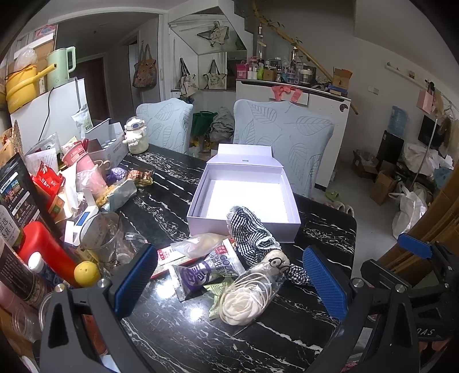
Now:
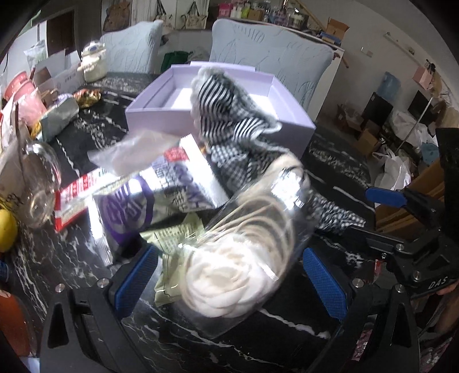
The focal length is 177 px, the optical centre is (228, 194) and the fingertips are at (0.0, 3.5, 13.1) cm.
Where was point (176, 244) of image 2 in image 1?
[221, 291]
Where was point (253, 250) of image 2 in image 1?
[253, 294]
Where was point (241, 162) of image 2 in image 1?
[252, 253]
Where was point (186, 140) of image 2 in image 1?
[225, 241]
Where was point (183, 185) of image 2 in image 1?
[225, 266]
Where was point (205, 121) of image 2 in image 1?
[234, 232]
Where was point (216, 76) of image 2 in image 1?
[238, 212]
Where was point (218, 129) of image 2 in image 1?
[241, 237]
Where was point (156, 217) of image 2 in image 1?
[211, 279]
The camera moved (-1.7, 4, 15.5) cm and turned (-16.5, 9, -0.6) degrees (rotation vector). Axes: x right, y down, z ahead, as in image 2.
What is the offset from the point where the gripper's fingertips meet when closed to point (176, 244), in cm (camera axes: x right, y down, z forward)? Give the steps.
Same point in image 1: (221, 291)
Lens distortion: too large to triangulate
Depth ≈ 12.5 cm
Right of the camera ≈ -3.9 cm
Down from the camera ≈ 3.8 cm
From the fingertips = (right, down, depth) − fingertips = (-3.9, 3.8, 12.5) − (0.0, 3.5, 13.1) = (-3.9, 0.3, -0.6) cm
Would closing now pinch that exact spot? maybe
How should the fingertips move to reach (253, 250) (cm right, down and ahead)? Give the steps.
Same point in image 1: (253, 294)
Lens distortion: too large to triangulate
Depth ≈ 9.6 cm
Right of the camera ≈ 1.4 cm
Down from the camera ≈ 3.2 cm
From the fingertips = (right, down, depth) − fingertips = (1.4, 3.2, 9.6) − (0.0, 3.5, 13.1) = (1.4, -0.3, -3.5) cm
Would closing now pinch that exact spot? maybe
